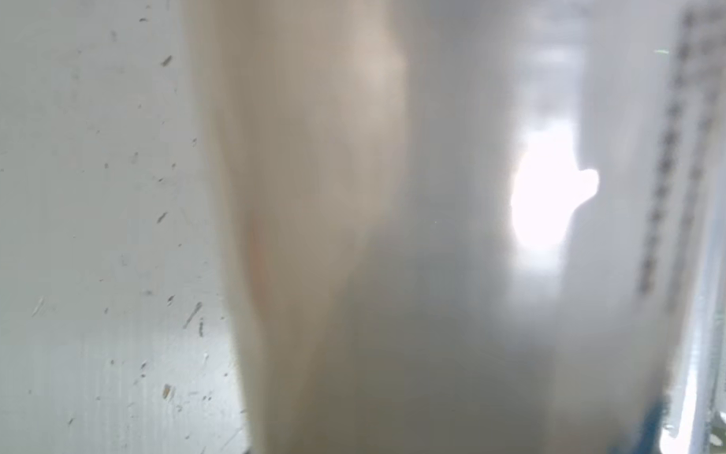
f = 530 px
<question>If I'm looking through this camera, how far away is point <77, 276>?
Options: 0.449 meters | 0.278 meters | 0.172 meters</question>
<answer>0.278 meters</answer>
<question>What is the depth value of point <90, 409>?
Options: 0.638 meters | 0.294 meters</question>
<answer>0.294 meters</answer>
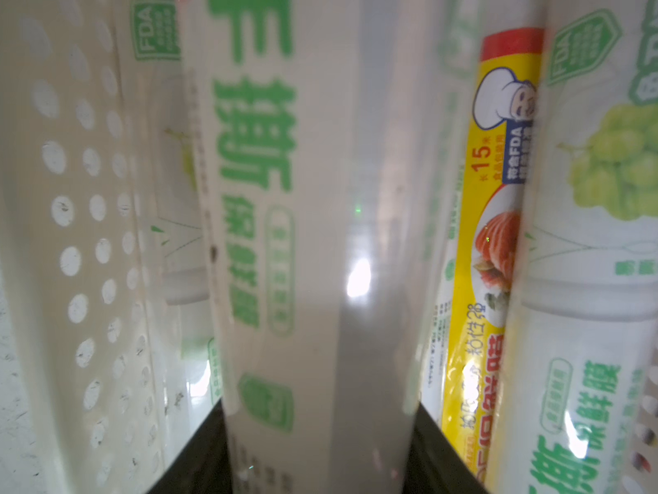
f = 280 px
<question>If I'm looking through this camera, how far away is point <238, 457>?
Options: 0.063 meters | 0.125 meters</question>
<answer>0.063 meters</answer>
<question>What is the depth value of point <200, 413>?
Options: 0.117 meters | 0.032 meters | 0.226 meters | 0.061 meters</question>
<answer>0.117 meters</answer>
